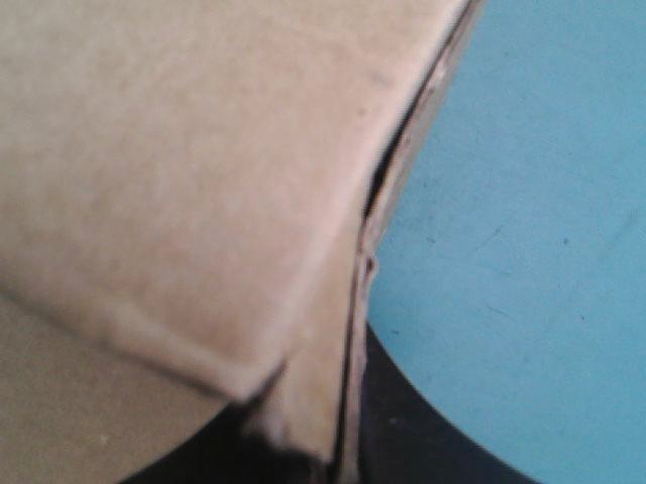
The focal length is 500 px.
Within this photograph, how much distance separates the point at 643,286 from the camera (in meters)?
0.274

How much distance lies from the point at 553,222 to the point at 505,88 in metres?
0.081

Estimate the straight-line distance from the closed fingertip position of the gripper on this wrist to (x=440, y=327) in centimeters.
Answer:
16.5

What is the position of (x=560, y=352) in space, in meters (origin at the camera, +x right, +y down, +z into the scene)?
(0.128, 0.072, 0.270)

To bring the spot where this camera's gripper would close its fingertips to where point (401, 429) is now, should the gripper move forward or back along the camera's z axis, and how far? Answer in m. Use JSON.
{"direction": "back", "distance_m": 0.050}

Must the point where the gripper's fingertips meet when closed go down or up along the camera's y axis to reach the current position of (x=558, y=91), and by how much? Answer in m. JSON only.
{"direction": "up", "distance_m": 0.105}

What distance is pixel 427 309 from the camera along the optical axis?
0.899 feet

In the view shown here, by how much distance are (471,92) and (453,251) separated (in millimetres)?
93

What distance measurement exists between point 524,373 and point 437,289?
6.3cm

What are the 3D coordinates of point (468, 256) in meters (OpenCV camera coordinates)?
(0.081, 0.021, 0.277)

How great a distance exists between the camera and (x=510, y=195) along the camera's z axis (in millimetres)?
282

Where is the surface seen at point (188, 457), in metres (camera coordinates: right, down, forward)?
(-0.017, 0.031, 0.066)

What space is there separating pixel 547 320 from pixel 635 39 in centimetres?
17.0

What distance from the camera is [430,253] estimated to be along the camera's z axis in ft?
0.911

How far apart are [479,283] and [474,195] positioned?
0.163ft

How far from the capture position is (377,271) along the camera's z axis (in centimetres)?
27.5

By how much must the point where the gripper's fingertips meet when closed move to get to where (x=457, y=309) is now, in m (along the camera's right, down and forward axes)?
(0.073, 0.017, 0.151)

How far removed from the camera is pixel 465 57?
0.953ft

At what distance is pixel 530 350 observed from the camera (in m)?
0.270

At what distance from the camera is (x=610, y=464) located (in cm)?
26.3

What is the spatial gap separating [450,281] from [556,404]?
0.274 feet

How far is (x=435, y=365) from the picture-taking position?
0.270m
